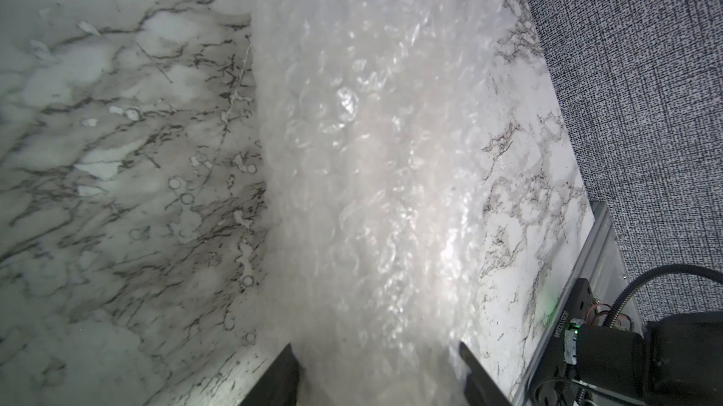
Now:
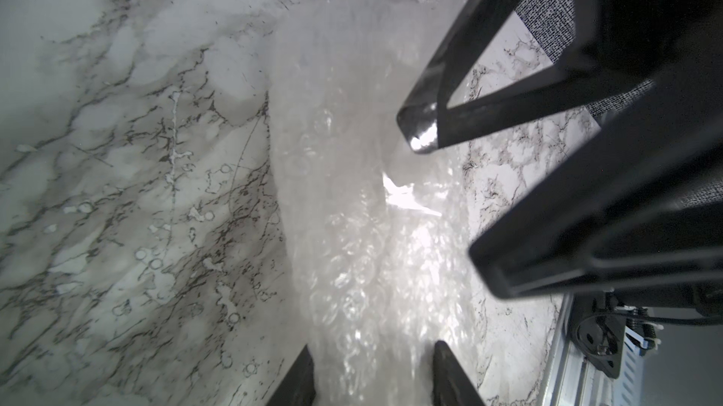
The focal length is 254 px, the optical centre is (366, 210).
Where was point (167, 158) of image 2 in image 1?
[227, 96]
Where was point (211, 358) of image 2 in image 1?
[215, 315]
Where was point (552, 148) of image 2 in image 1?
[553, 218]
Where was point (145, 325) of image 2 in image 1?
[158, 258]
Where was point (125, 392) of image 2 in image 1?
[118, 323]
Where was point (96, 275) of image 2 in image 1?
[123, 188]
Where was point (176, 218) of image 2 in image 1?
[219, 159]
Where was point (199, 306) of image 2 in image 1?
[218, 258]
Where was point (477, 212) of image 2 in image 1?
[483, 253]
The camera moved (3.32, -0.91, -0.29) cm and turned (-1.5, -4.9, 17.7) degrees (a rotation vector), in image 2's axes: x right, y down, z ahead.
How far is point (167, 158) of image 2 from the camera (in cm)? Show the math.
Match in image 1: (227, 96)
Lens distortion: small
With the camera's turn undone = (227, 96) rotated by (1.5, 4.9, -17.7) degrees = (225, 136)
Shift in x = 225 - 167 = 58 px
Pixels from centre = 225 - 366 = -141 px
Depth = (focal length * move right - pixels from centre * move ahead) / shift = (254 * 3.32 - (-141) * (-0.29)) / 58 = (843.28 - 40.89) / 58 = 802.39 / 58 = 13.8 cm
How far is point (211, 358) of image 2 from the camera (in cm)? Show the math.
Match in image 1: (215, 315)
Lens distortion: small, but non-square pixels can throw off triangulation
Depth ~ 12.3 cm
